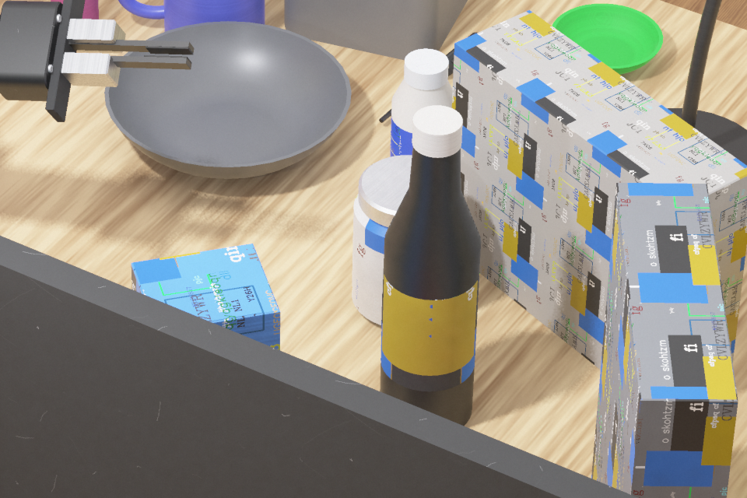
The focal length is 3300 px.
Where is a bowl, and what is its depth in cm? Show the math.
Pixel: (233, 100)
Endpoints: (105, 99), (350, 99)
Apparent size = 350 − 105 = 245 px
Real size ≈ 17.2 cm
Distance from the camera = focal length × real size / apparent size = 3300 × 17.2 / 245 = 231.7 cm
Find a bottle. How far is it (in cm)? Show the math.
Pixel: (432, 278)
Endpoints: (384, 262), (479, 266)
Apparent size = √((479 − 384)² + (266 − 262)²) = 95 px
Real size ≈ 5.9 cm
Distance from the camera = focal length × real size / apparent size = 3300 × 5.9 / 95 = 204.9 cm
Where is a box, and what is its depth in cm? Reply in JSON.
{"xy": [664, 350], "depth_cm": 180.7}
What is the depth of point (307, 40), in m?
2.377
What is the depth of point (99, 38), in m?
2.070
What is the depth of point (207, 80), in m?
2.387
